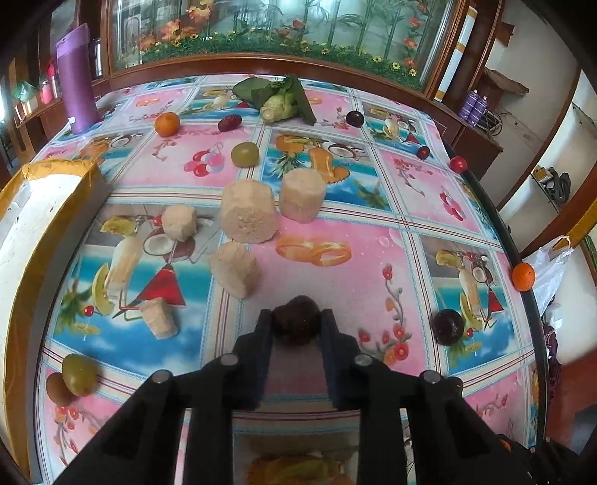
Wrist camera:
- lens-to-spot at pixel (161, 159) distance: 8 in
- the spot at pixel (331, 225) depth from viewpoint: 7 in
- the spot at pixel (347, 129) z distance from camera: 11 in
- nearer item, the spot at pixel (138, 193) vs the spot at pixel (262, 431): the spot at pixel (262, 431)
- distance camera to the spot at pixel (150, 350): 4 in
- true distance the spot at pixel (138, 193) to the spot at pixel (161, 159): 2 in
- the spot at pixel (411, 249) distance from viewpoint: 7 in
